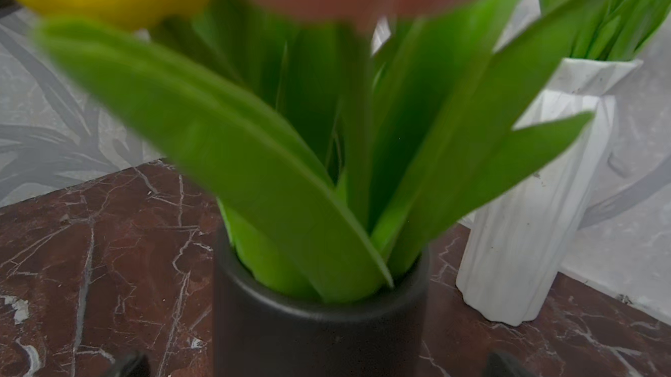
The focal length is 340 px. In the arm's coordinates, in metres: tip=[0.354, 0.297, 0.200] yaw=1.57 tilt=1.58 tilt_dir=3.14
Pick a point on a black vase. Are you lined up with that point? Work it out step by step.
Black vase: at (312, 364)
Spot straight below the gripper: (308, 367)
Error right in the image ≈ 0.001 m
Error up in the image ≈ -0.003 m
Image right, in the arm's axes = (cos(yaw), sin(yaw)) = (cos(1.57), sin(1.57)) = (0.001, 1.000)
Image up, in the arm's axes = (-sin(yaw), cos(yaw)) = (-1.000, 0.001)
Move = error right × image right + error up × image up = 0.001 × (0.001, 1.000) + (-0.003) × (-1.000, 0.001) = (0.003, 0.001) m
Goal = tip + move = (0.354, 0.297) + (0.003, 0.001) = (0.357, 0.298) m
Length of the move = √(0.003² + 0.001²) = 0.003 m
Lined up (within 0.02 m)? 0.003 < 0.02, so yes
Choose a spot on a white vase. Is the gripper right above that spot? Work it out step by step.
White vase: at (524, 228)
Spot straight below the gripper: (308, 367)
Error right in the image ≈ 0.192 m
Error up in the image ≈ 0.181 m
Image right, in the arm's axes = (cos(yaw), sin(yaw)) = (cos(1.57), sin(1.57)) = (0.001, 1.000)
Image up, in the arm's axes = (-sin(yaw), cos(yaw)) = (-1.000, 0.001)
Move = error right × image right + error up × image up = 0.192 × (0.001, 1.000) + 0.181 × (-1.000, 0.001) = (-0.181, 0.192) m
Goal = tip + move = (0.354, 0.297) + (-0.181, 0.192) = (0.173, 0.489) m
Length of the move = √((-0.181)² + 0.192²) = 0.264 m
Lined up (within 0.02 m)? 0.264 ≥ 0.02, so no
